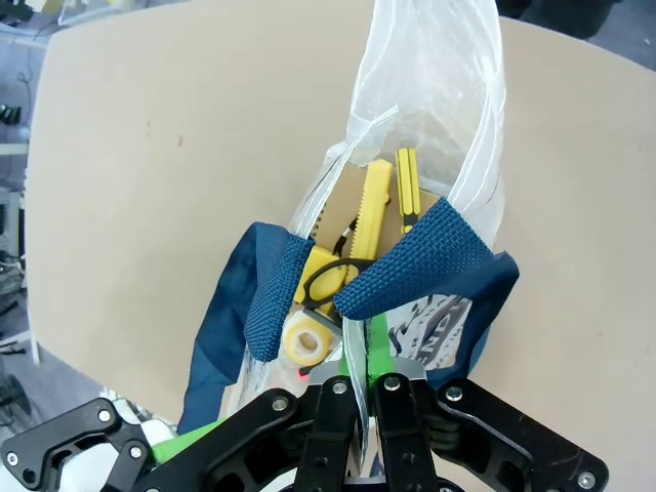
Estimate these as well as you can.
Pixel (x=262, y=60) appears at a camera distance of 41.8 centimetres.
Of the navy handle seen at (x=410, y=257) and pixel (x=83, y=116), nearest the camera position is the navy handle seen at (x=410, y=257).
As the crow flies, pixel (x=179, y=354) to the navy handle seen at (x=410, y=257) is 46.8 centimetres.
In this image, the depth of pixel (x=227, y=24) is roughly 42.8 centimetres.
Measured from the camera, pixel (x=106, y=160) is 51.1 centimetres away.
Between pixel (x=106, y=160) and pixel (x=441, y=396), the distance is 59.1 centimetres.
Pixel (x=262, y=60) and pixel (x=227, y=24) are 9.1 centimetres apart.
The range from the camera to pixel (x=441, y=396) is 9.9 centimetres.
